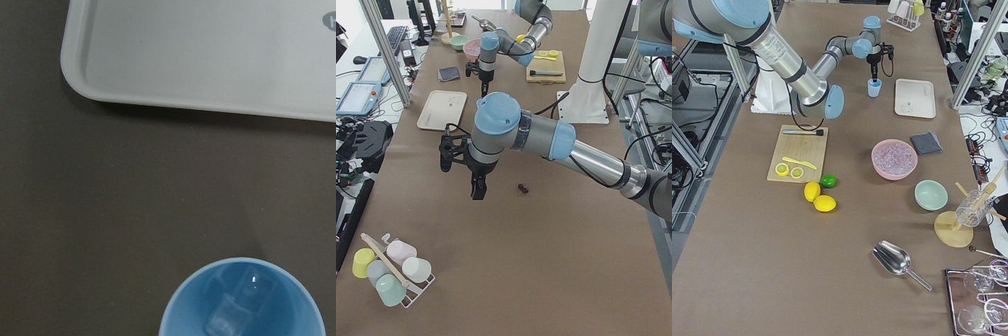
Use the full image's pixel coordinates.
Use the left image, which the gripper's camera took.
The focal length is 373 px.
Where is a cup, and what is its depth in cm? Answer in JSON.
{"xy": [194, 304], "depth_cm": 22.4}
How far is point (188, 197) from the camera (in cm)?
26.6
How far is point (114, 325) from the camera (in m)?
0.256
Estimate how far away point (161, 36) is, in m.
0.285
